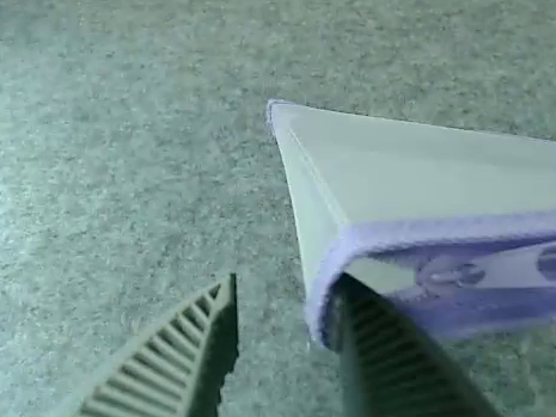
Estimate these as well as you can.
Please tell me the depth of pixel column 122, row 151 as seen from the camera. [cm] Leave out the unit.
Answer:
34.6
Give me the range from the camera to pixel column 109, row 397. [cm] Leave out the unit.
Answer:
9.1
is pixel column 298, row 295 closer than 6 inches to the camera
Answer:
no
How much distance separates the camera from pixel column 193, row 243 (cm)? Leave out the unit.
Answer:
30.0
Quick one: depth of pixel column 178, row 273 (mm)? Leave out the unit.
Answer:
289
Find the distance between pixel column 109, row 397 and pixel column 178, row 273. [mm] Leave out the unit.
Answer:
200
